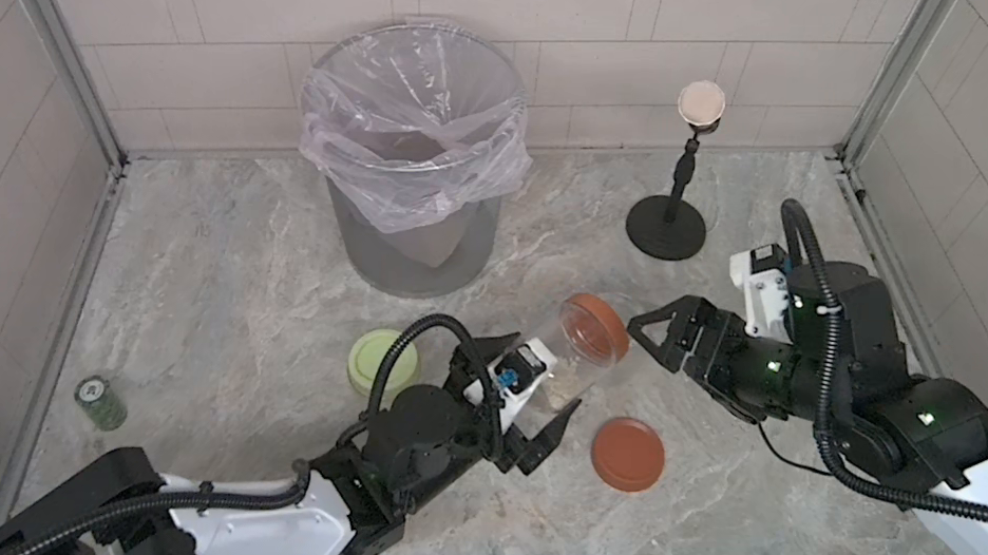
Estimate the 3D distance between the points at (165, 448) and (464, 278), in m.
0.435
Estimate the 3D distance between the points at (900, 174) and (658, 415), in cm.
54.5
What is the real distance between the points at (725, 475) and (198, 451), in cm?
61.1
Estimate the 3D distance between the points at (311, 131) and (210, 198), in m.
0.372
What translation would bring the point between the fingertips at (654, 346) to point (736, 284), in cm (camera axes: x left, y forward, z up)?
-6.3, -4.1, 6.3
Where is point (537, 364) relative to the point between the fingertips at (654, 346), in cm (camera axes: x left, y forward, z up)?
12.1, -7.6, -0.3
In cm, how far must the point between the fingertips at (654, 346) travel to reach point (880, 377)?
22.2
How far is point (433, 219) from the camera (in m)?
0.868
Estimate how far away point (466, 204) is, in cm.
86.9
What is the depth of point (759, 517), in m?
0.867
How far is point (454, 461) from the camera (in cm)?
68.4
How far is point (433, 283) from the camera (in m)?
1.070
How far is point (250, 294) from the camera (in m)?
1.055
